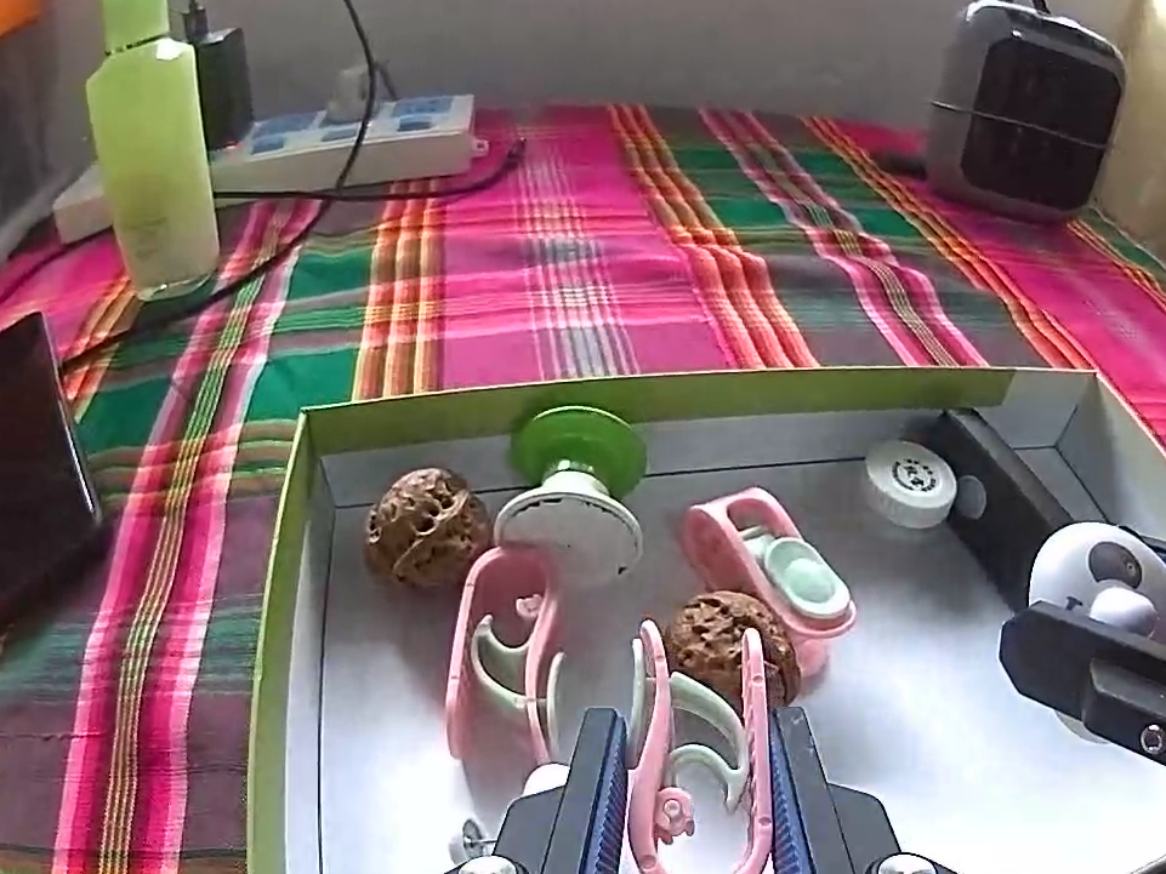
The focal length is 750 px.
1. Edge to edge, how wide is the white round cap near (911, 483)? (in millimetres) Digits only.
27
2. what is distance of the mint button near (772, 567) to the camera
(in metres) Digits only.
0.165
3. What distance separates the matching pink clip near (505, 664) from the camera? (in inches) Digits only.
5.9
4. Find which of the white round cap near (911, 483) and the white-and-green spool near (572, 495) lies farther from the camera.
white round cap
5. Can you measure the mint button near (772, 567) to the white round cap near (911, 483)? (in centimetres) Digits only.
5.6
